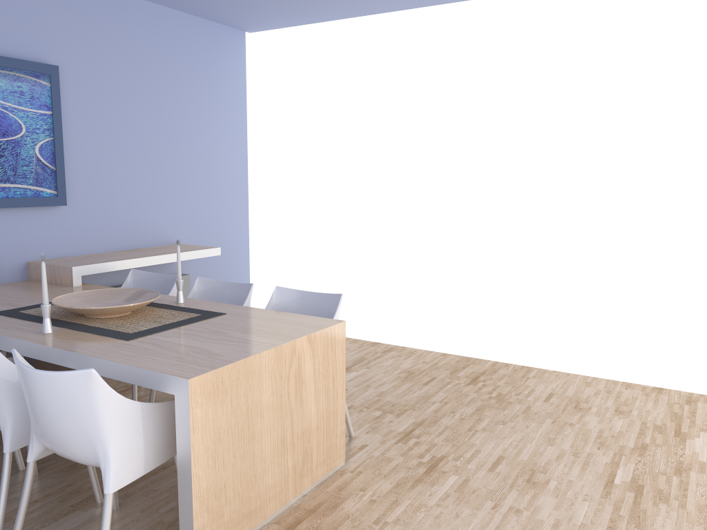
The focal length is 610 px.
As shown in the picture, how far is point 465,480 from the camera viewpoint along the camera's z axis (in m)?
2.84

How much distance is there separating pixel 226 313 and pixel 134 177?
6.94 ft

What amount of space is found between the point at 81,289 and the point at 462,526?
254cm

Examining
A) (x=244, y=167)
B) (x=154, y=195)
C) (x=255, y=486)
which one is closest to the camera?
(x=255, y=486)

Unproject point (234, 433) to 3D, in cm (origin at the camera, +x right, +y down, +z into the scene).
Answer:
(-44, 62, 226)

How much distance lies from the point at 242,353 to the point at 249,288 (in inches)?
46.5

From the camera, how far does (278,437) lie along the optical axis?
2.50m

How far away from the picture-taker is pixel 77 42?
13.6ft

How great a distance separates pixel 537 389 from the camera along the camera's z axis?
407cm

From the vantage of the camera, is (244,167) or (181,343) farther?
(244,167)

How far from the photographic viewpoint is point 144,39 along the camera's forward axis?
181 inches

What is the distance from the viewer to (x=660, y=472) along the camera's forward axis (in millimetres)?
2930

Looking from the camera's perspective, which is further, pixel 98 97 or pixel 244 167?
pixel 244 167

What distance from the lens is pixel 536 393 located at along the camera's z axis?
4008 millimetres

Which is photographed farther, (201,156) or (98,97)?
(201,156)

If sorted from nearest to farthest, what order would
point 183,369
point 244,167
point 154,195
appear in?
point 183,369, point 154,195, point 244,167

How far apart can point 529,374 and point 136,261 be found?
2.86 meters

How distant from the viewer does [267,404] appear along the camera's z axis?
242cm

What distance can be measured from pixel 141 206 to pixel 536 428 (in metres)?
3.24

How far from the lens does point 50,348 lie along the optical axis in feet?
7.94

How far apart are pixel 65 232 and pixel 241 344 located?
2.33 metres

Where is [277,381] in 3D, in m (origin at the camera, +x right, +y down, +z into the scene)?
(-0.30, 0.47, 2.47)

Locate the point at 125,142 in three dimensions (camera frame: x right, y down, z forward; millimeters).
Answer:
(-1688, -907, 4529)
